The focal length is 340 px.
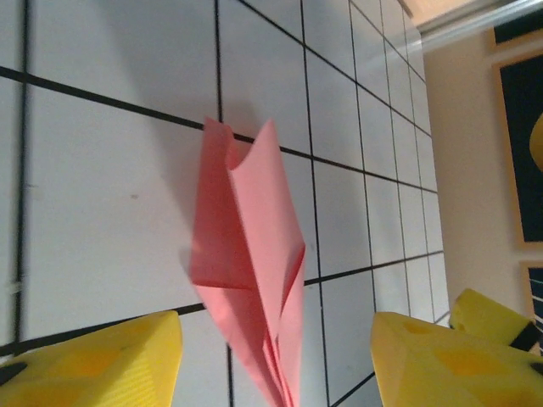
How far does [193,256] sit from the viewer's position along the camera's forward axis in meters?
0.178

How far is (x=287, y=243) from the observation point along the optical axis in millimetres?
233

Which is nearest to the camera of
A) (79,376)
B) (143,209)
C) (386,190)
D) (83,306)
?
(79,376)

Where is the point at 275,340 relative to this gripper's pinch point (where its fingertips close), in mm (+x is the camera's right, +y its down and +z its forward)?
(2, 46, 106)

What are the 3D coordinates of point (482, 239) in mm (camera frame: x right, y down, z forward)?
(370, 59, 580)

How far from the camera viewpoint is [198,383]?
0.566 feet

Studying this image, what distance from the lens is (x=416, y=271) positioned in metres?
0.450

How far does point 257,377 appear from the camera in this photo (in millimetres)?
204

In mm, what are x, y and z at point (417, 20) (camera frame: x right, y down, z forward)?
(280, -351, 630)

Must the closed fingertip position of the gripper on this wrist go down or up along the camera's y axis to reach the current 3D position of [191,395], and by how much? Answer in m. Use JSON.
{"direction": "down", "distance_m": 0.062}

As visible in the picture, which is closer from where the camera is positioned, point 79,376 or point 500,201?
point 79,376

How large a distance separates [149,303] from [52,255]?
0.157 feet

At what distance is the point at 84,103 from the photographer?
0.471ft

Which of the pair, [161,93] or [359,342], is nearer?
[161,93]

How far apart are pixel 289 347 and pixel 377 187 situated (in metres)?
0.217

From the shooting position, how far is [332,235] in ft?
0.955

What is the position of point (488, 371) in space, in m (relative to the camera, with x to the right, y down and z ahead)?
(0.044, 0.034, 0.068)

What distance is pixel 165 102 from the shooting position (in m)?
0.175

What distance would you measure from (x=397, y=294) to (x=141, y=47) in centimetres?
36.0

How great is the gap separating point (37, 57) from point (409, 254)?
16.86 inches

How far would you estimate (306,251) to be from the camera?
0.259 meters

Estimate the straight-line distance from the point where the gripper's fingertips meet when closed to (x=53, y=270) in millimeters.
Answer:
92

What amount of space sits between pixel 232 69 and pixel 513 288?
1.929 feet

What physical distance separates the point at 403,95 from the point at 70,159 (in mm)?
473

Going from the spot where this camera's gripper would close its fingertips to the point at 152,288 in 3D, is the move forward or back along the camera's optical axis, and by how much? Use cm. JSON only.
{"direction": "forward", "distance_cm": 6.5}

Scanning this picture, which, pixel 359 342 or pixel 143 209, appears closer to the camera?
pixel 143 209

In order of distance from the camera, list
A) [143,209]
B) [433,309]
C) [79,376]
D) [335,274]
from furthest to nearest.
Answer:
1. [433,309]
2. [335,274]
3. [143,209]
4. [79,376]
